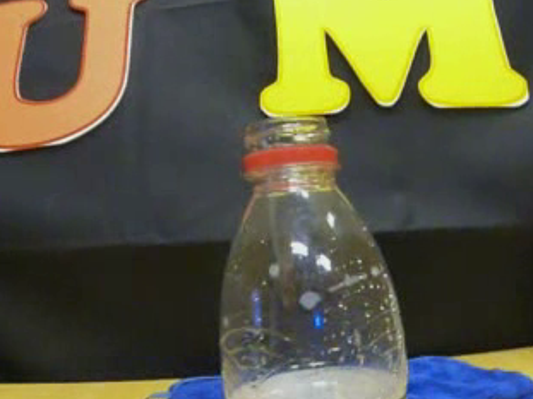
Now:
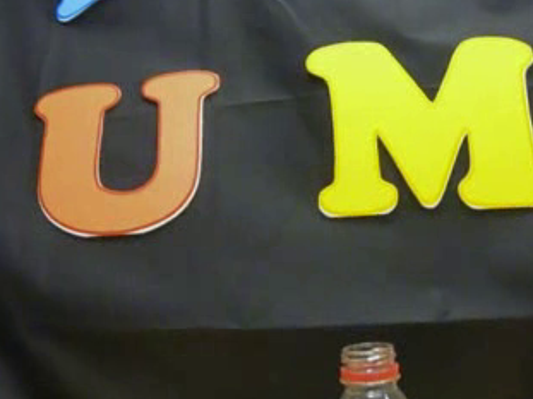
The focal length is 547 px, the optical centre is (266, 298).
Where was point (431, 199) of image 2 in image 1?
[387, 97]
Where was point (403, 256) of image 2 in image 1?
[357, 158]
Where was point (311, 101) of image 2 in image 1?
[252, 0]
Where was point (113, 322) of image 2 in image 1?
[29, 246]
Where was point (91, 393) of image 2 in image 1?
[5, 324]
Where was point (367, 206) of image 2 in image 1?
[315, 104]
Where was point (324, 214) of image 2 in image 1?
[266, 114]
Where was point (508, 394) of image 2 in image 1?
[484, 318]
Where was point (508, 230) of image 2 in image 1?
[476, 132]
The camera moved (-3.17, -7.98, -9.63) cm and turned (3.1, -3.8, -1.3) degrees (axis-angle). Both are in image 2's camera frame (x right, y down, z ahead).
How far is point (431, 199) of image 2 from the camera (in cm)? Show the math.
In image 1: (387, 97)
Lens distortion: too large to triangulate
Depth by eye ~ 68.0 cm
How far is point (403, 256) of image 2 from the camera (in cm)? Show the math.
In image 1: (357, 158)
Lens distortion: too large to triangulate
Depth by eye ~ 68.3 cm
